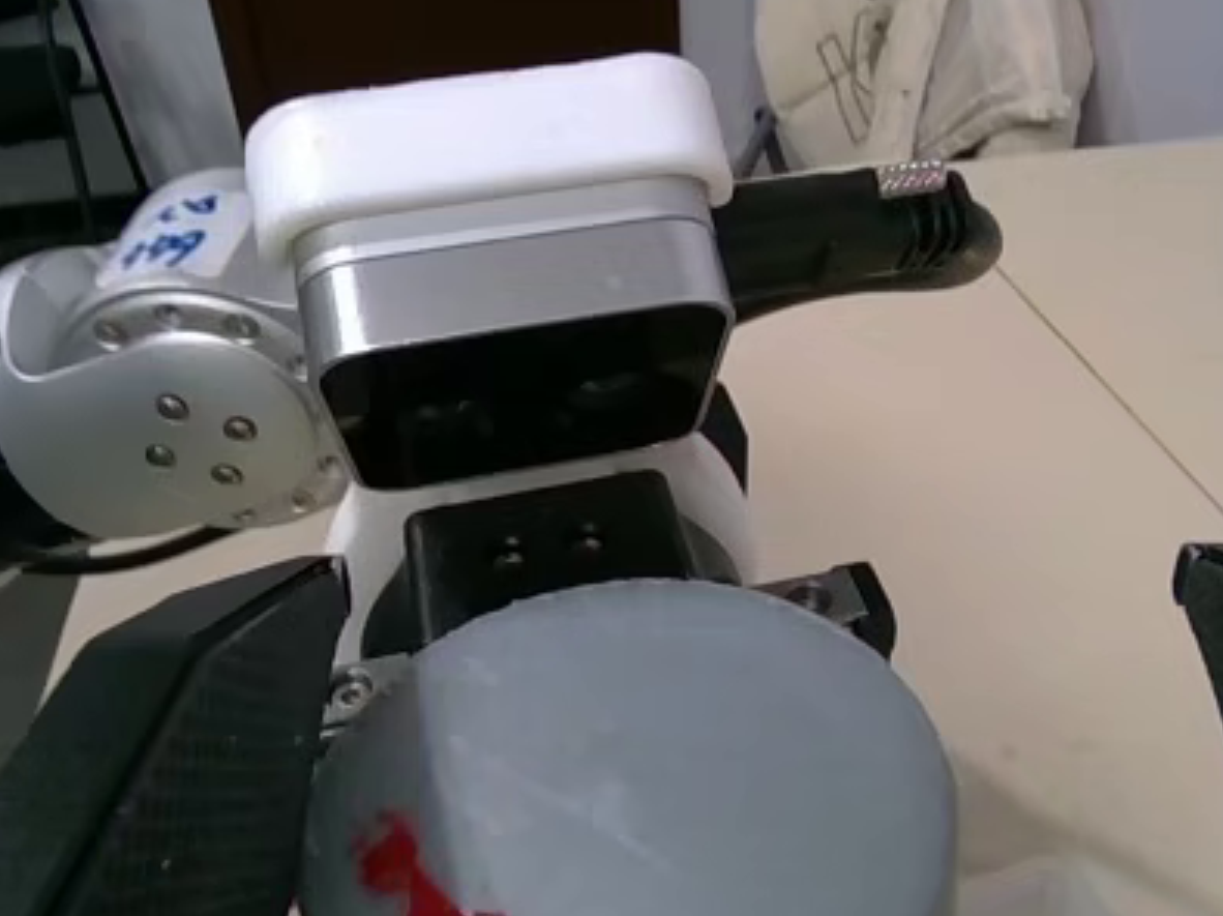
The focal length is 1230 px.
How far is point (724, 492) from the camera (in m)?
0.17
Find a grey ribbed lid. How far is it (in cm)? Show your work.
Pixel: (696, 790)
Edge pixels: (309, 848), (950, 890)
Apparent span = √((950 - 309)² + (890 - 848)²) = 642 px
Physical span ≈ 4.4 cm
Distance from the camera = focal length · physical span / apparent span = 1230 · 4.4 / 642 = 8.4 cm
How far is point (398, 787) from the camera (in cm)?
8.5
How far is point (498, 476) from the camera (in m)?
0.14
